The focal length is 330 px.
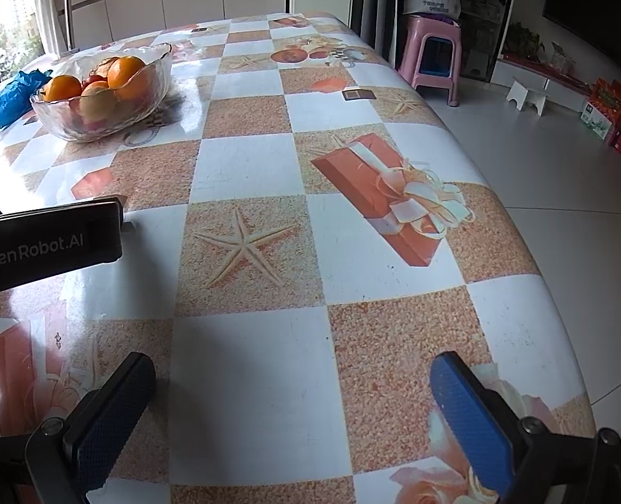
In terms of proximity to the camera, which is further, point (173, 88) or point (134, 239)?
point (173, 88)

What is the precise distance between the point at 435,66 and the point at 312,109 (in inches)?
61.22

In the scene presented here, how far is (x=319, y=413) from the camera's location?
10.0 cm

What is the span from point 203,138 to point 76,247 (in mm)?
135

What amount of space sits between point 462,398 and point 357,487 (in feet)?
0.14

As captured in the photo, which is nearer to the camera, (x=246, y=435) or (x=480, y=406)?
(x=480, y=406)

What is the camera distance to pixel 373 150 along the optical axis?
0.19m

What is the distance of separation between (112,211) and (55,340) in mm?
70

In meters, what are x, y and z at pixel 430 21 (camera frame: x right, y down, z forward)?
(0.573, -1.075, 1.170)

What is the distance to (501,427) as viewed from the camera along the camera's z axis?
2.50 inches

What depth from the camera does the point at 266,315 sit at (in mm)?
124

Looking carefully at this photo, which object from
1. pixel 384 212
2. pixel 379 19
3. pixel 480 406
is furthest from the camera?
pixel 379 19

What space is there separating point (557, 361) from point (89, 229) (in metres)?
0.19

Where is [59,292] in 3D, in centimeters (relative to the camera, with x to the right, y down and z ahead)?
(-12.0, 1.9, 12.2)

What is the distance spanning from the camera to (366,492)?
0.08 meters

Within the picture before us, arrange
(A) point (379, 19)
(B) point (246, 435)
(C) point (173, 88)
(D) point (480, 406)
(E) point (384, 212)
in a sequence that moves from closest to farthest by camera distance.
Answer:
(D) point (480, 406)
(B) point (246, 435)
(E) point (384, 212)
(C) point (173, 88)
(A) point (379, 19)

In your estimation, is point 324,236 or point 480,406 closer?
point 480,406

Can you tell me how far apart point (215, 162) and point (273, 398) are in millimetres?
139

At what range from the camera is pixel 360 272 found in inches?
5.38

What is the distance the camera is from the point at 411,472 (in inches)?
3.40

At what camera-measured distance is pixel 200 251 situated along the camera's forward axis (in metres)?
0.14

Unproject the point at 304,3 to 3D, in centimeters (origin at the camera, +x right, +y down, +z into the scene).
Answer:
(-0.6, -107.2, 110.9)

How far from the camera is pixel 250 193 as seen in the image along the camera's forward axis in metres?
0.17
